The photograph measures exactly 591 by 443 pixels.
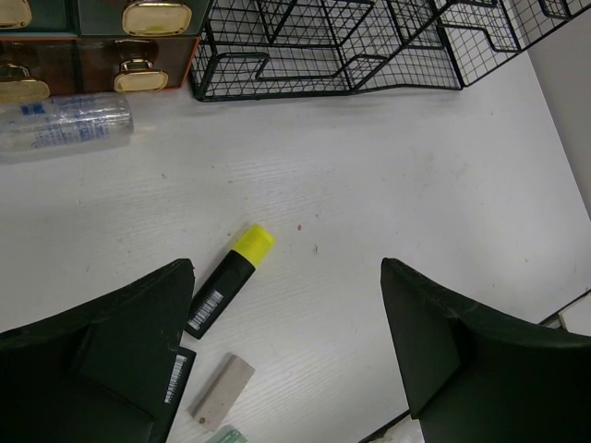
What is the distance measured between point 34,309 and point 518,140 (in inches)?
25.74

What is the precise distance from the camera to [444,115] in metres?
0.497

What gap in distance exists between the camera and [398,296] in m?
0.122

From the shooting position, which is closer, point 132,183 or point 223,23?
point 132,183

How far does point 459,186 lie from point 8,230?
1.560 ft

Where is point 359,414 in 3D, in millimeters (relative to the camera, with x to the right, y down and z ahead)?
(58, 176, 335)

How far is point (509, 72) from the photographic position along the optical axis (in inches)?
23.92

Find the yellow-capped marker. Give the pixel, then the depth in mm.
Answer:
(230, 279), 293 mm

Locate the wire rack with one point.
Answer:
(322, 46)

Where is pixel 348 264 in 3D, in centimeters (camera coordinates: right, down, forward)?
(5.1, 3.8, 36.7)

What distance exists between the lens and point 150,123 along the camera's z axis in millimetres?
306

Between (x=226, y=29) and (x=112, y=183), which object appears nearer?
(x=112, y=183)

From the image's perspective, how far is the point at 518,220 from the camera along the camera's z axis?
521 mm

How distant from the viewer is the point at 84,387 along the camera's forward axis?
0.244 feet

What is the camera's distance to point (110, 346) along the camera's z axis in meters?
0.084

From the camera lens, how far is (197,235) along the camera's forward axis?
304mm

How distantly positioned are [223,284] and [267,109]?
0.601ft

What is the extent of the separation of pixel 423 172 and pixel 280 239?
0.724 feet
